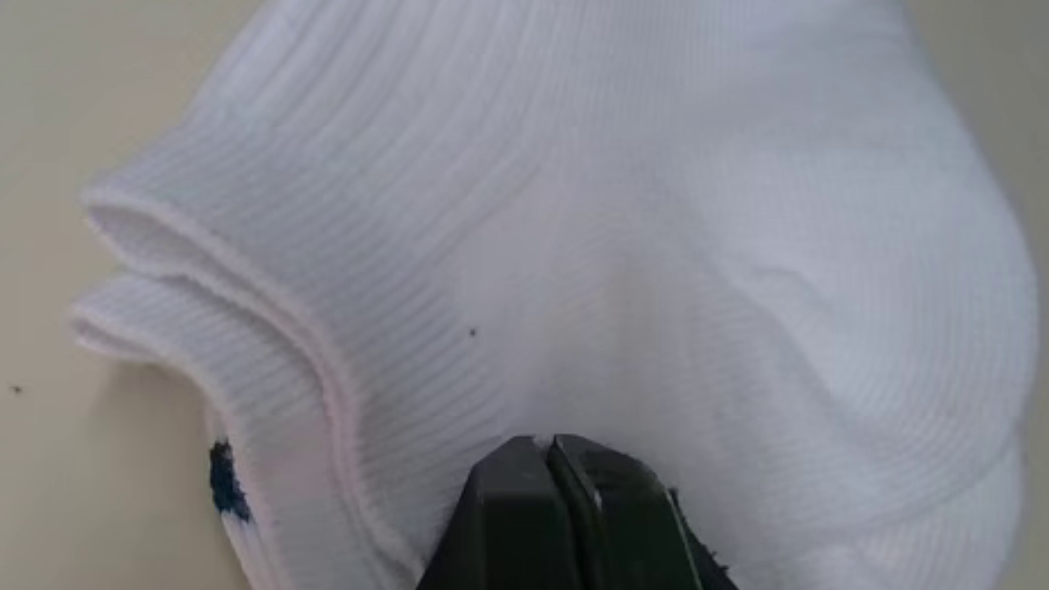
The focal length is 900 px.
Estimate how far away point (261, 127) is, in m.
0.10
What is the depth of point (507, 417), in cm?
9.7
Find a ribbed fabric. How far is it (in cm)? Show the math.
Position in the image: (525, 170)
Edge pixels: (78, 313), (1018, 234)
Apparent size = √((1018 − 78)² + (313 − 234)²) = 943 px
True size ≈ 11.0 cm
Distance = focal length × true size ÷ apparent size = 900 × 11.0 ÷ 943 = 10.5 cm
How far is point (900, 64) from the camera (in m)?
0.12
